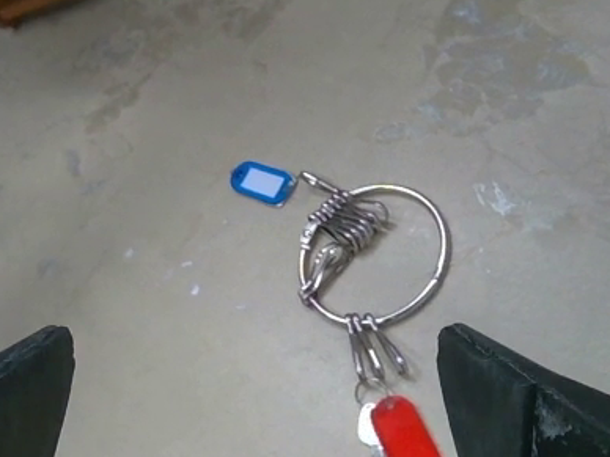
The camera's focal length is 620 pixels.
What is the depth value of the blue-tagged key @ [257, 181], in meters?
Estimated at 0.395 m.

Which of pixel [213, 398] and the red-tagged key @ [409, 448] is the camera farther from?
Pixel [213, 398] is the more distant one.

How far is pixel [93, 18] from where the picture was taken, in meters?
Looks like 0.592 m.

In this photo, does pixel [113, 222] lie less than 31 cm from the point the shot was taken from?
no

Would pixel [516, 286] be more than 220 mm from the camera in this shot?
yes

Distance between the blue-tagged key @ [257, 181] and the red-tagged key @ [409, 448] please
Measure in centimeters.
Close to 19.1 cm.

